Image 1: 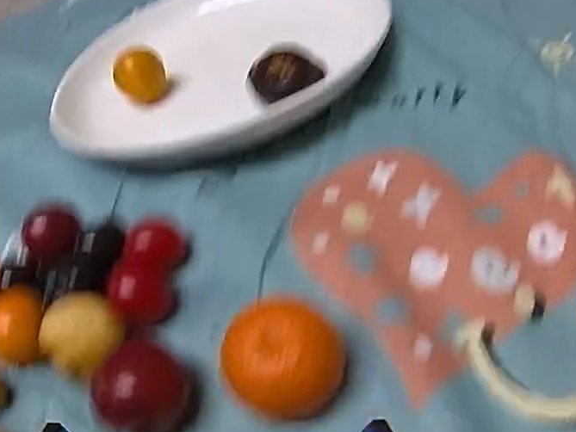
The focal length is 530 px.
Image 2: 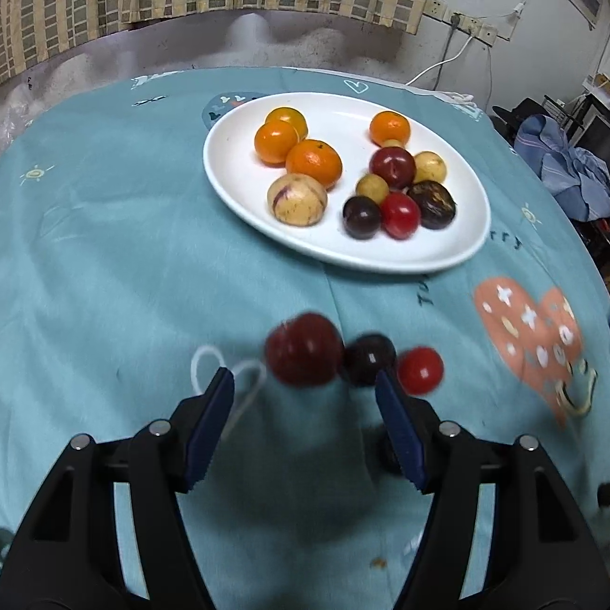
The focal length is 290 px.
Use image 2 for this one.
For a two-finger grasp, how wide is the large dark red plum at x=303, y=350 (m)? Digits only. 0.038
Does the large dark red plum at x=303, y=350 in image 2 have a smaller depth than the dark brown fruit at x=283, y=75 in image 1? Yep.
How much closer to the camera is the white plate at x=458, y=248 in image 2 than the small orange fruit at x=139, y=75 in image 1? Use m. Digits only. 0.164
